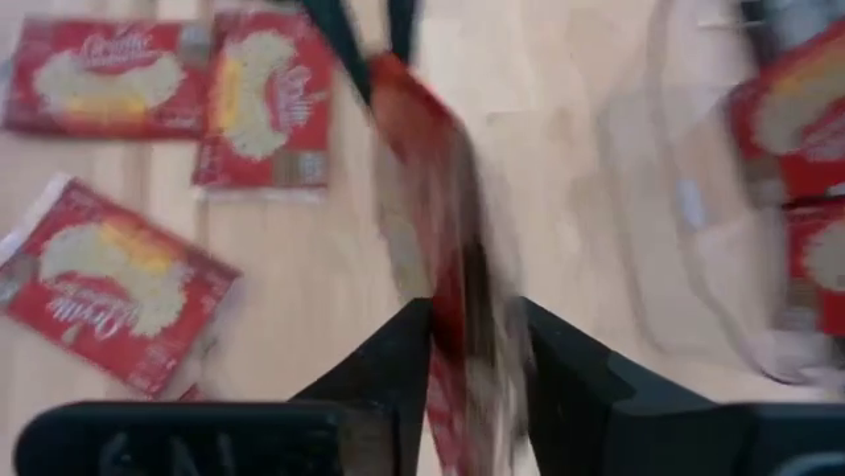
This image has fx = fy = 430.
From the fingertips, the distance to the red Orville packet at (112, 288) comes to 310 millimetres.
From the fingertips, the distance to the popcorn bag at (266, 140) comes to 284 millimetres.
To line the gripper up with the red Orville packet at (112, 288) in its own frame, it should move 238 millimetres left and 85 millimetres down.
